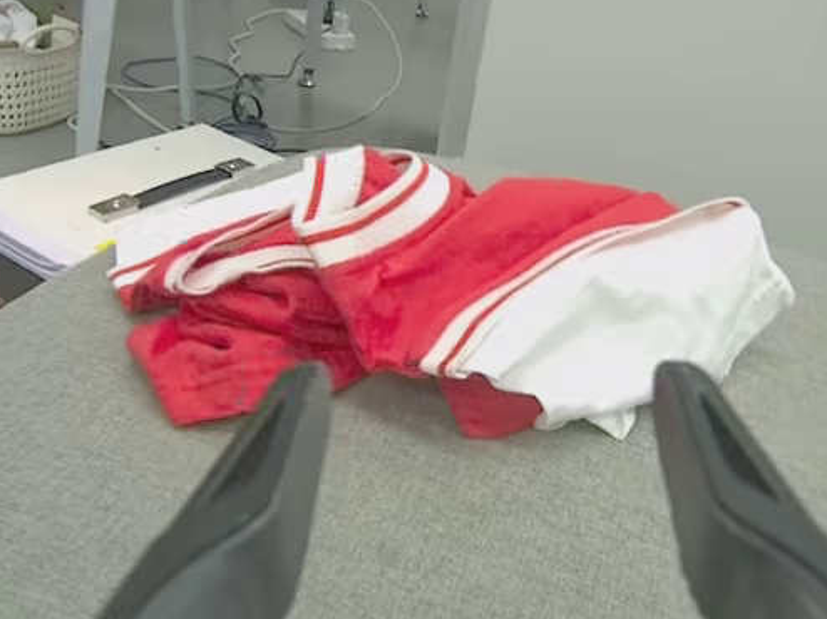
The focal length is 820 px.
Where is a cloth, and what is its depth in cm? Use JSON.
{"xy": [518, 291], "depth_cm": 28.5}
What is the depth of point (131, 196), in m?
0.810
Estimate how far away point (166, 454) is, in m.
0.277
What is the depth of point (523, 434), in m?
0.302
